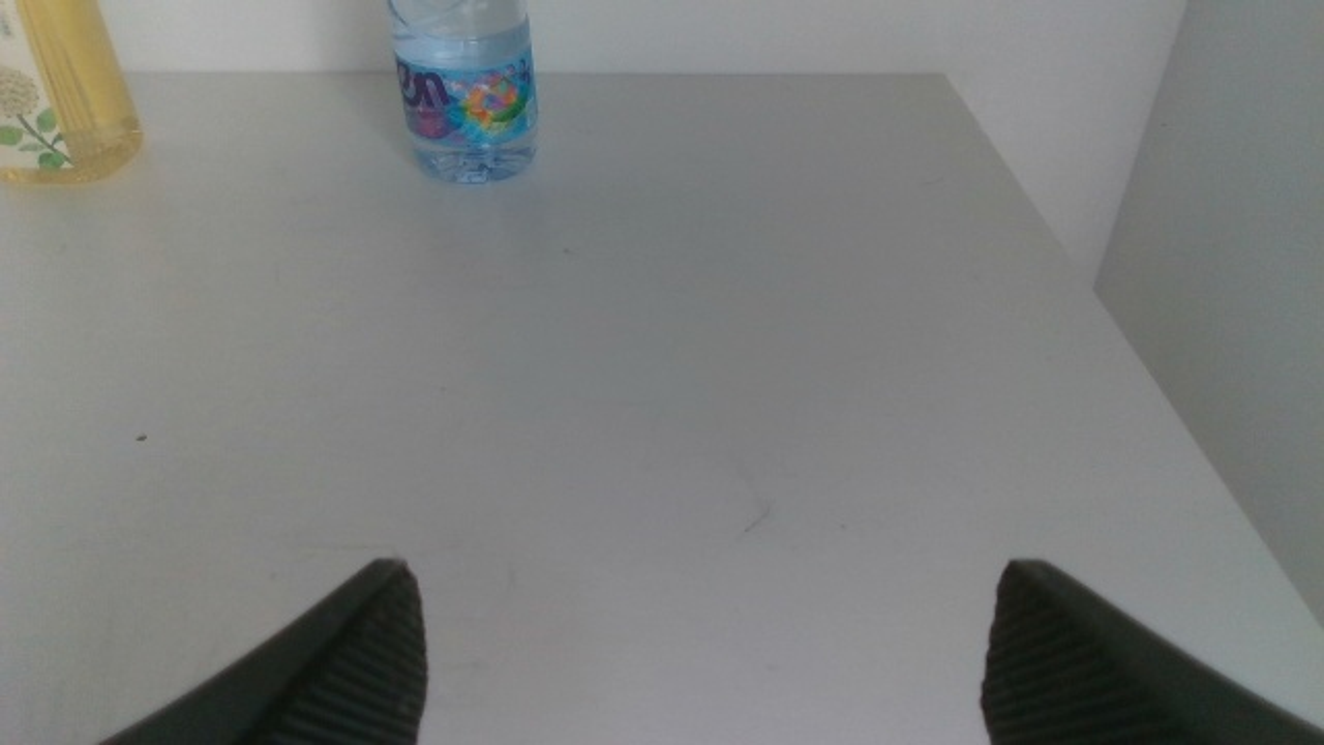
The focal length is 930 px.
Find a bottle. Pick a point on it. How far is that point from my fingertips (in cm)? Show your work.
Where the fingertips would meet: at (706, 629), depth ≈ 11.9 cm
Bottle: at (462, 38), depth ≈ 43.5 cm
Forward = object depth - fingertip depth = 43.5 - 11.9 = 31.6 cm
Right of the fingertips ≈ -9.4 cm
Down from the fingertips ≈ -18.9 cm
Total distance = √(forward² + right² + down²) = √(31.6² + (-9.4)² + (-18.9)²) = 38.0 cm
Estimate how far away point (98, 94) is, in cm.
46.3
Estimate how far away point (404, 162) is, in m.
0.500
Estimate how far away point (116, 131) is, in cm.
47.8
